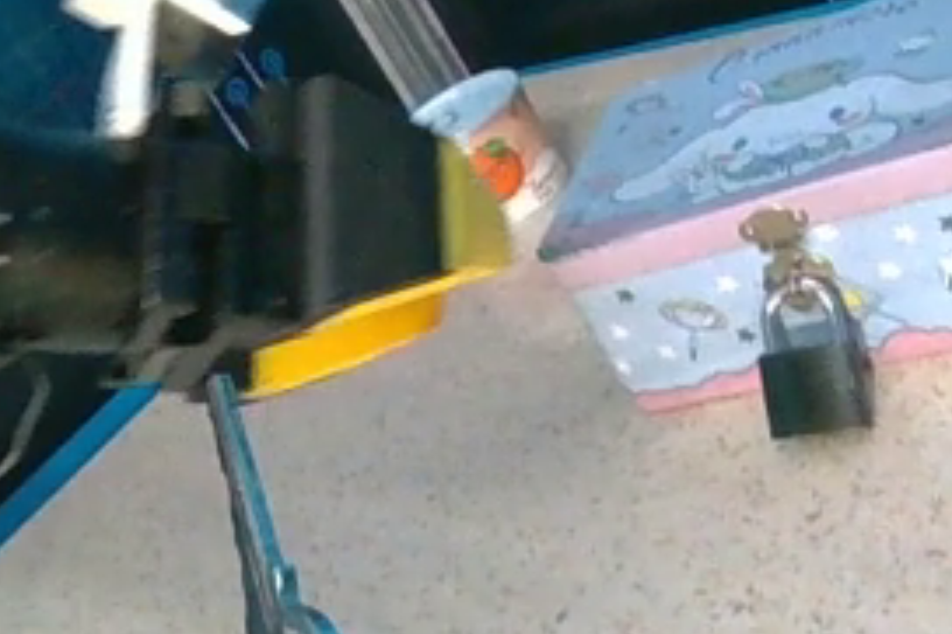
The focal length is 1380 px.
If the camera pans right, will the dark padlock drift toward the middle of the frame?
Yes.
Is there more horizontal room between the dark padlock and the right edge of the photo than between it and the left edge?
No.
